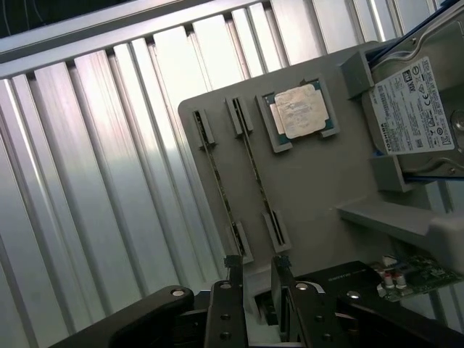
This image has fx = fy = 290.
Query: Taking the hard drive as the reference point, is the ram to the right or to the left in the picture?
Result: left
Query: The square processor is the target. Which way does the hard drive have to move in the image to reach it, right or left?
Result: left
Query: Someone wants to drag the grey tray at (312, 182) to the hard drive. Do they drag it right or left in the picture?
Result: right
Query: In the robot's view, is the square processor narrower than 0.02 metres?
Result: no
